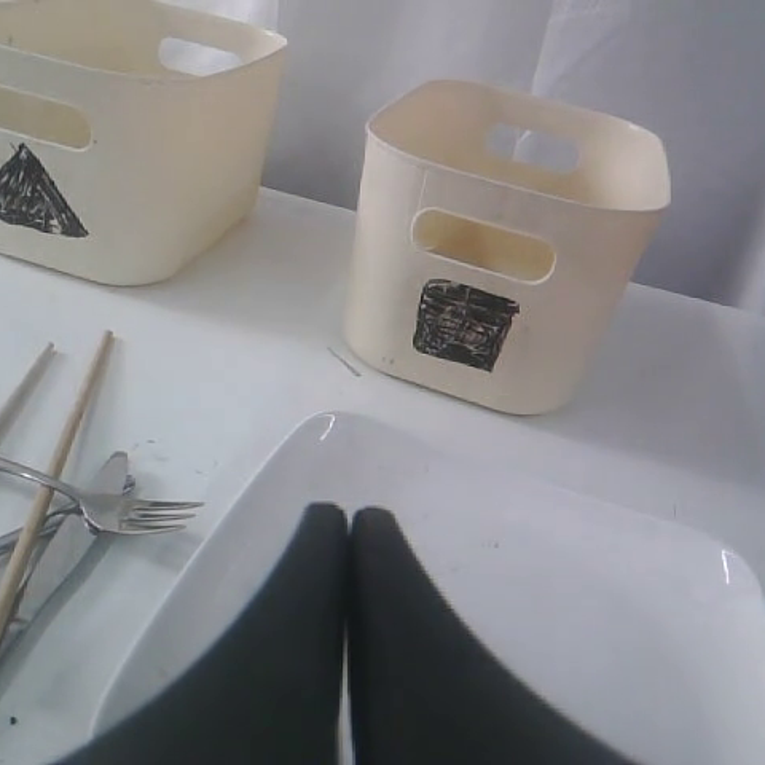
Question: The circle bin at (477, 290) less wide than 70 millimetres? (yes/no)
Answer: No.

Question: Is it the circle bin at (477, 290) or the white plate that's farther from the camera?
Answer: The circle bin.

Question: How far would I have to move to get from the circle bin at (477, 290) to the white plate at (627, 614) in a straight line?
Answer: Approximately 176 millimetres.

